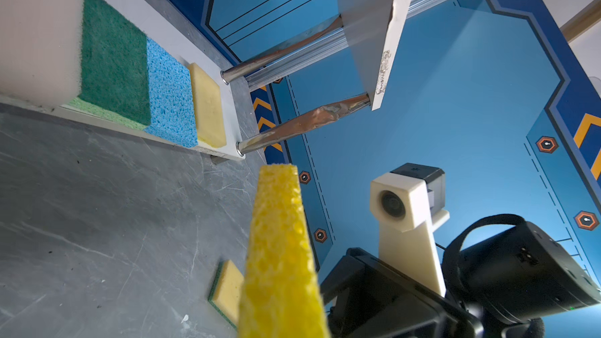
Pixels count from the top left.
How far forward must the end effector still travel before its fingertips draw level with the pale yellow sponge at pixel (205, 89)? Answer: 319 millimeters.
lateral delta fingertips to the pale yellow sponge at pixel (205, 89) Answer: 119 millimeters to the left.
